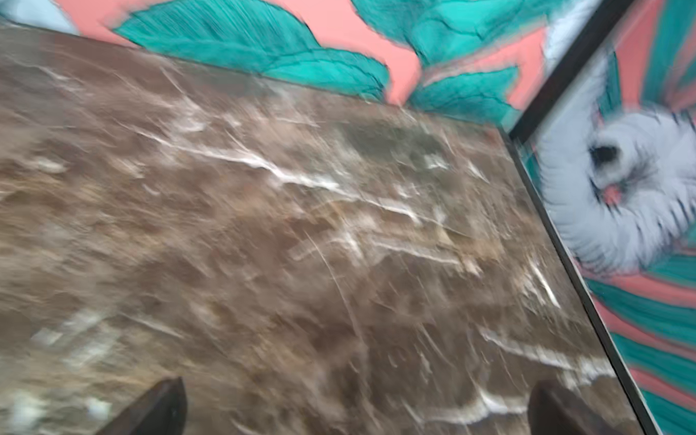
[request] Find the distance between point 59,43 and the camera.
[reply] 34.5 centimetres
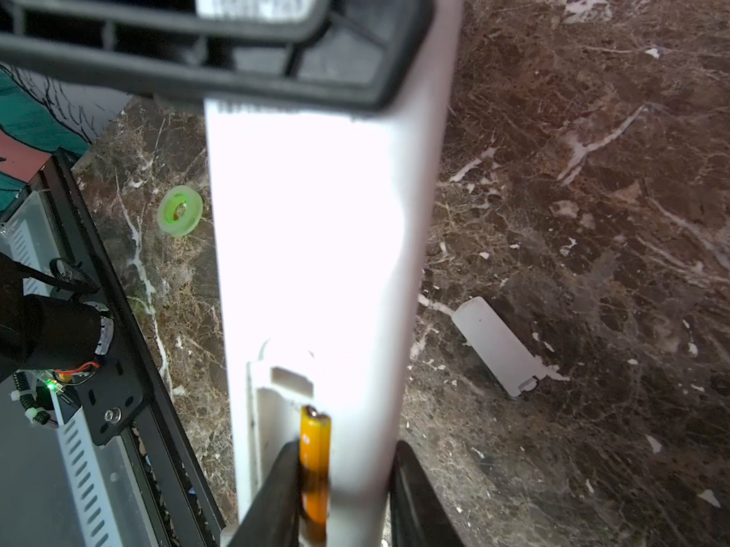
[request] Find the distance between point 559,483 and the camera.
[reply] 18.2 centimetres
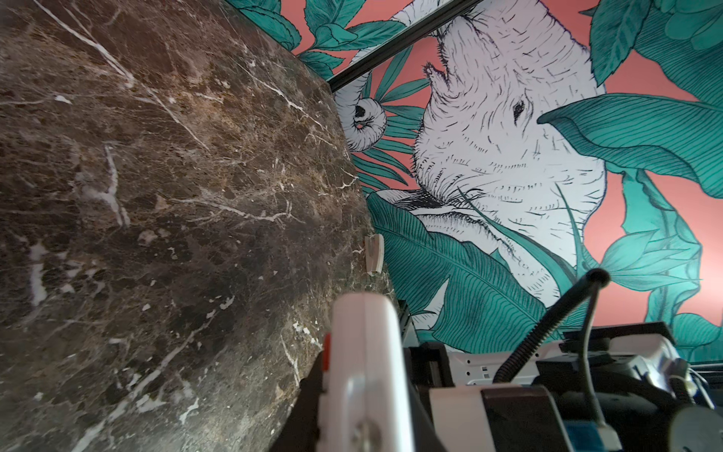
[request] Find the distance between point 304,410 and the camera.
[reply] 6.6 centimetres
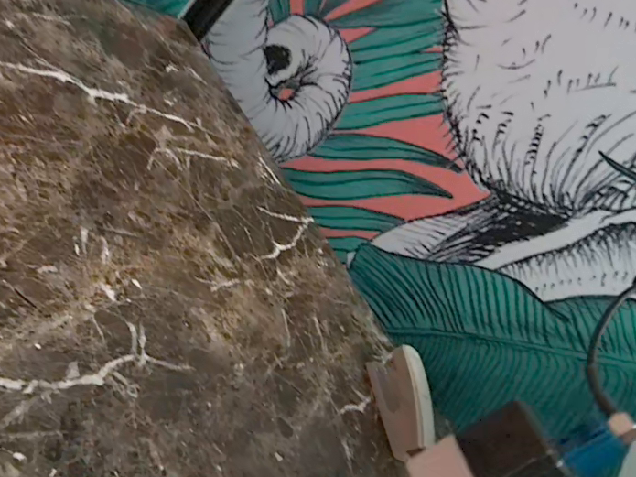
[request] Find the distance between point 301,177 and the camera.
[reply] 85.0 centimetres
